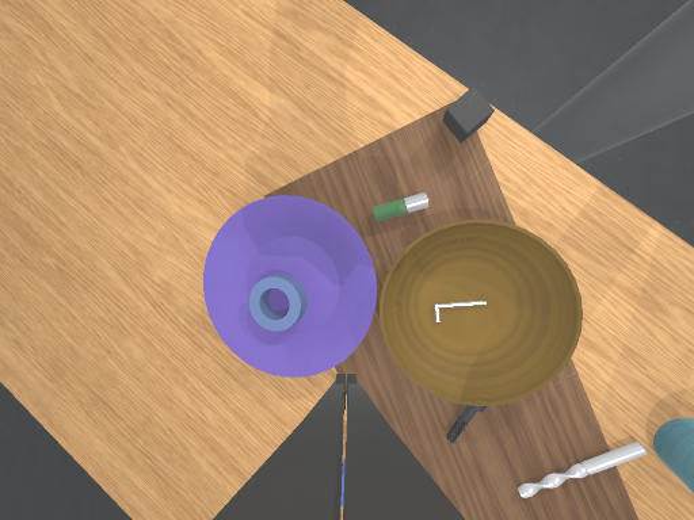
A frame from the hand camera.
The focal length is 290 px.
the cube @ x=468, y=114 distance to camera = 9.3 inches
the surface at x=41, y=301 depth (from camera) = 14.9 inches
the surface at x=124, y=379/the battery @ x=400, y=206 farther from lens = the surface at x=124, y=379
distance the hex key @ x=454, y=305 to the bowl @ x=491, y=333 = 1.7 inches
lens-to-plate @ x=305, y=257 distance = 11.7 inches
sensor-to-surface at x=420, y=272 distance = 10.6 inches
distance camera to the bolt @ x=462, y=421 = 10.6 inches
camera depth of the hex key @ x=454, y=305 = 10.6 inches
